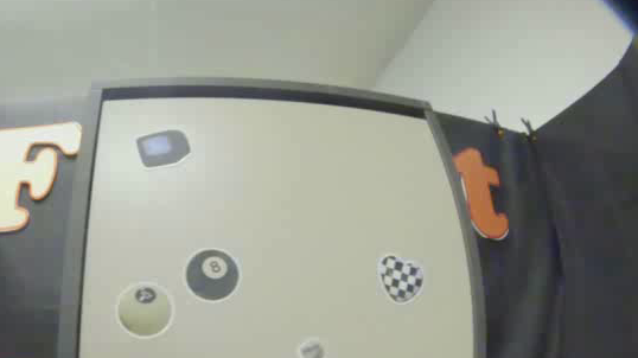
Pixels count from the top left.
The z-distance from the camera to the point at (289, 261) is 31.5 cm.
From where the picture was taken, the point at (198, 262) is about 29.1 cm away.
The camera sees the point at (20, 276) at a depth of 59.4 cm.
